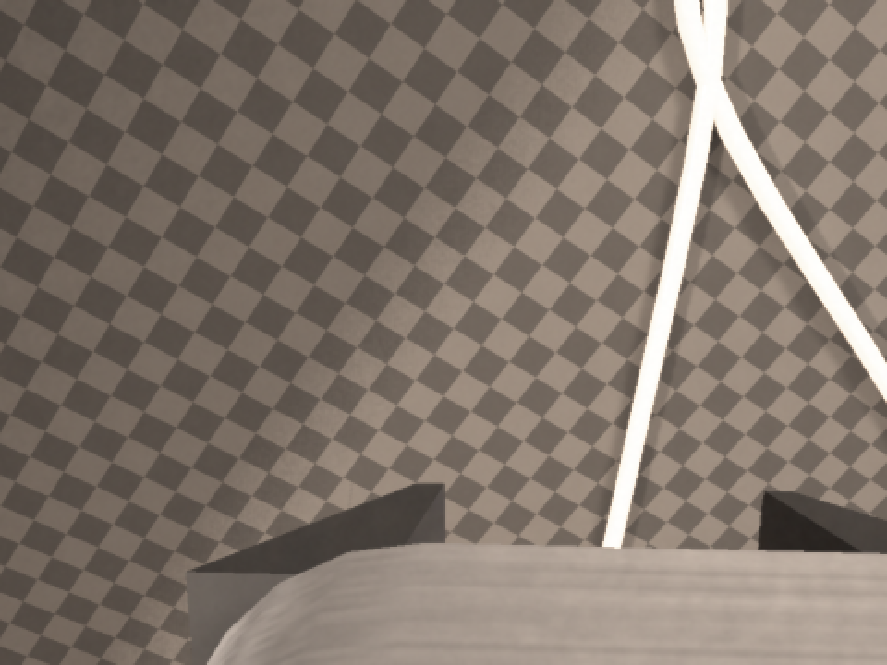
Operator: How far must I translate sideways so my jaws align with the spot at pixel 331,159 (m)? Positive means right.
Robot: -0.054
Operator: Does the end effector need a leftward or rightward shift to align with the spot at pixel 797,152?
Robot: right
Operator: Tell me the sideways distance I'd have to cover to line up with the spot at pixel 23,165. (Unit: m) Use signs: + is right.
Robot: -0.117
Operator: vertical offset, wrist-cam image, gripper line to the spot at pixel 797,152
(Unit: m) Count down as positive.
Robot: -0.050
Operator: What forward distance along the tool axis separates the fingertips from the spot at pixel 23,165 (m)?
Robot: 0.072
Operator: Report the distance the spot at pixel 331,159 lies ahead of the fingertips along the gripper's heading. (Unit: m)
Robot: 0.082
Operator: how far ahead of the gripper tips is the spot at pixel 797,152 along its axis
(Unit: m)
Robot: 0.098
